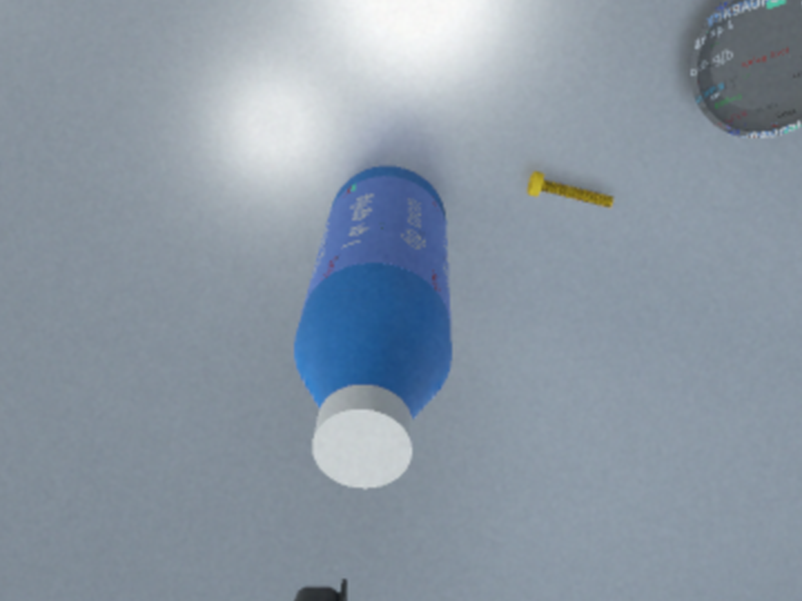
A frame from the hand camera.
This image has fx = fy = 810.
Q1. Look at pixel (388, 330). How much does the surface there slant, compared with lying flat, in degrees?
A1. 67°

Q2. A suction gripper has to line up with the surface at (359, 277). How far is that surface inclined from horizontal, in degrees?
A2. 89°

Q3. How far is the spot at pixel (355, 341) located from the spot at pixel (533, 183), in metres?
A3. 0.152 m

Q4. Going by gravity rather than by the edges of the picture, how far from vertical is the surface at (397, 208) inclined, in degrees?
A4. 0°

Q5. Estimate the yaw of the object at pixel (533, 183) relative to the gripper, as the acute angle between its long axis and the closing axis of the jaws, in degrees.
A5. 14°

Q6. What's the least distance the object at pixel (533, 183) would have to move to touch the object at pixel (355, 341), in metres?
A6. 0.039 m

